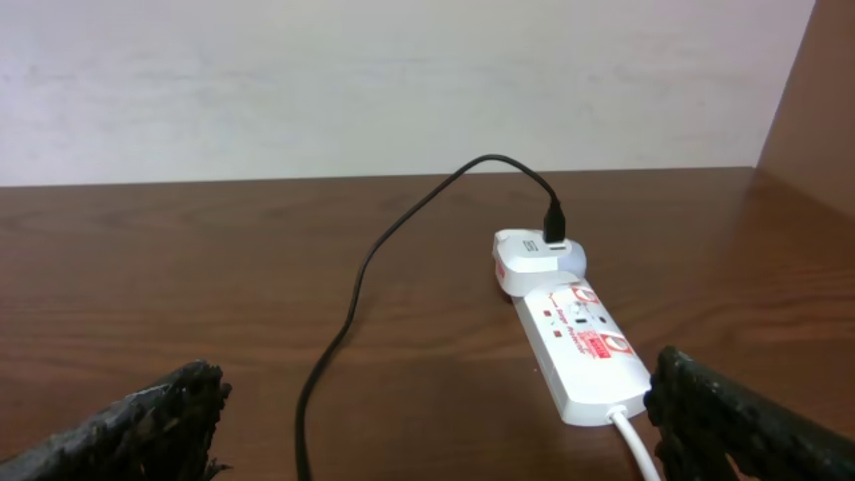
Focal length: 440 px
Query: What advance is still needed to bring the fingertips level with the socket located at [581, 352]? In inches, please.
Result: Around 6 in to go.
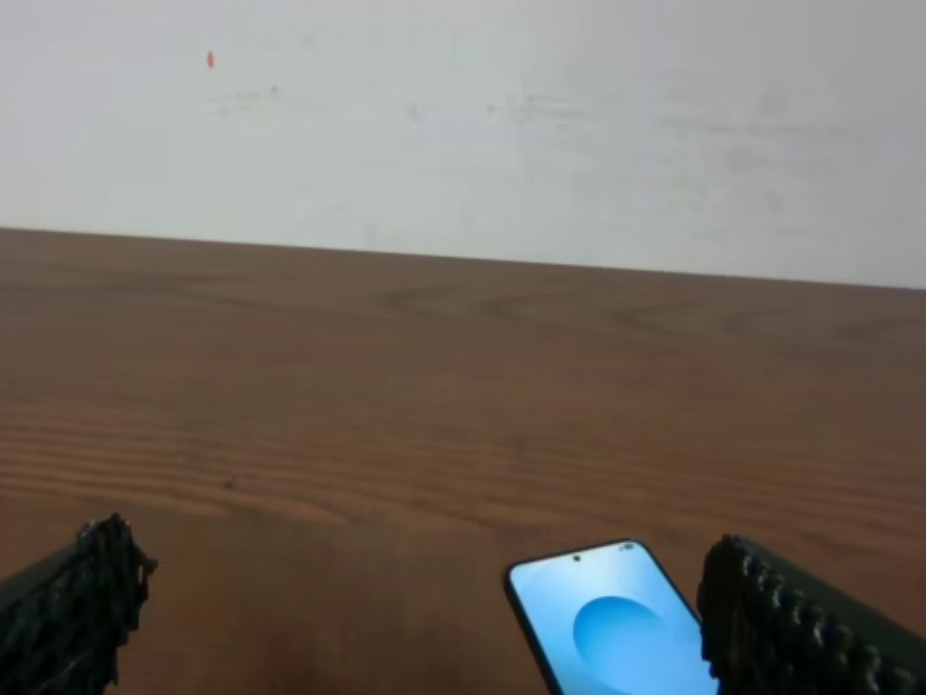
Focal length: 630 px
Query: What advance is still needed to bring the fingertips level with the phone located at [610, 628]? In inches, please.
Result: Around 5 in to go.
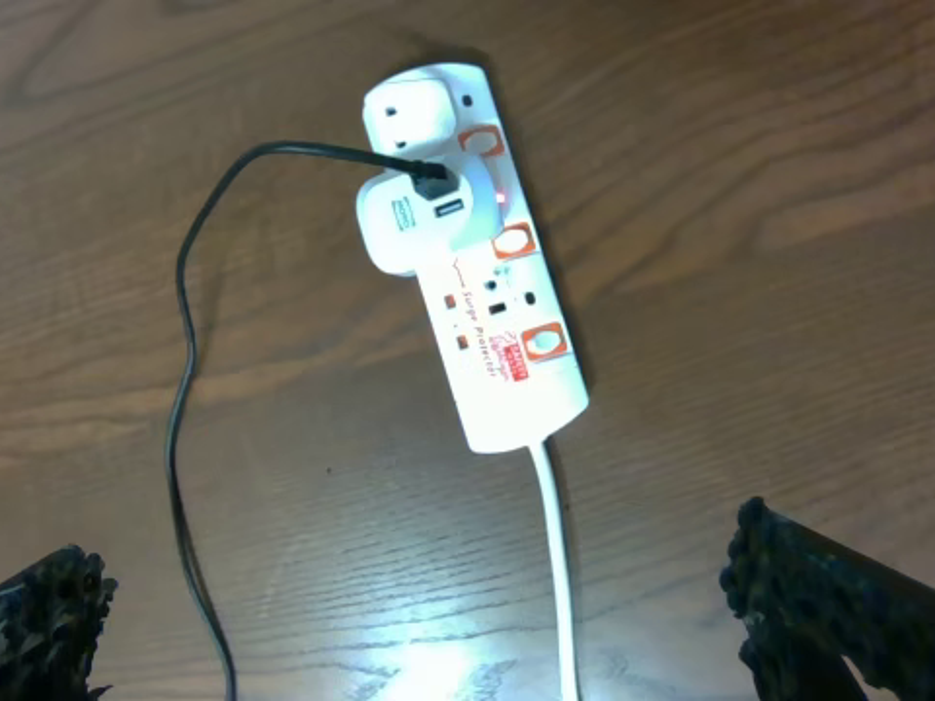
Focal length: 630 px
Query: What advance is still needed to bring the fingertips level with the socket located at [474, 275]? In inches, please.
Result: Around 10 in to go.
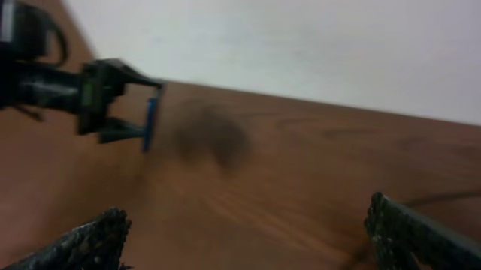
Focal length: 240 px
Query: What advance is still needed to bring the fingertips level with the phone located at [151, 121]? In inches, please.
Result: Around 8 in to go.
